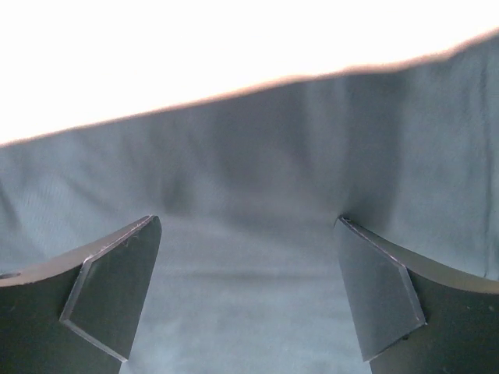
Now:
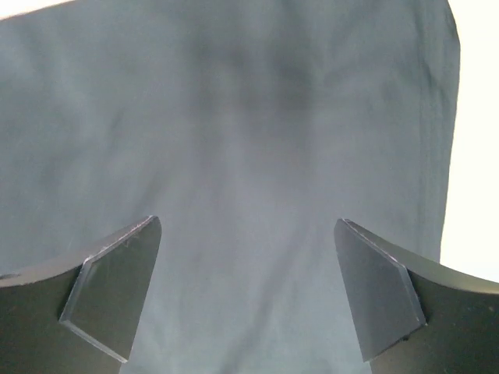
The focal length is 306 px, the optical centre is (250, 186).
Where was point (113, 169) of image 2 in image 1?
[79, 195]
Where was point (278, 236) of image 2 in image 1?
[304, 300]
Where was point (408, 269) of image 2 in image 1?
on the gripper
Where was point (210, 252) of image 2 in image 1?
[210, 307]
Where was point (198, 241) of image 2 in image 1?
[194, 292]
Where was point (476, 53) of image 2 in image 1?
out of view
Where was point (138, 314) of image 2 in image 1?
on the gripper
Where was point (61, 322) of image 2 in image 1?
on the gripper
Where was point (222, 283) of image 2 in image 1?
[224, 340]
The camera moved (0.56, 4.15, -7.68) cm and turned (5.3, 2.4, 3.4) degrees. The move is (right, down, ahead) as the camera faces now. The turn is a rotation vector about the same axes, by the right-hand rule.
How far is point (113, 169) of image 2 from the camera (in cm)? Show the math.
Same point in image 1: (79, 195)
Lens distortion: small
Corrected for the turn = (79, 195) rotated by (-5.3, -2.4, -3.4) degrees = (62, 235)
Shift in y = 235 - 169 = 66 px
Pixels from centre = 235 - 186 = 49 px
Depth = (focal length · move down - pixels from centre · move ahead) / shift = (306 · 4.15 - 49 · (-7.68)) / 66 = (1269.9 - (-376.32)) / 66 = 1646.22 / 66 = 24.9 cm
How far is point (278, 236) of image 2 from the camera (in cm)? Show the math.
Same point in image 1: (304, 300)
Lens distortion: small
Corrected for the turn = (304, 300) rotated by (-5.3, -2.4, -3.4) degrees = (300, 329)
Shift in y = 329 - 236 = 93 px
Pixels from centre = 329 - 186 = 143 px
Depth = (focal length · move down - pixels from centre · move ahead) / shift = (306 · 4.15 - 143 · (-7.68)) / 93 = (1269.9 - (-1098.24)) / 93 = 2368.14 / 93 = 25.5 cm
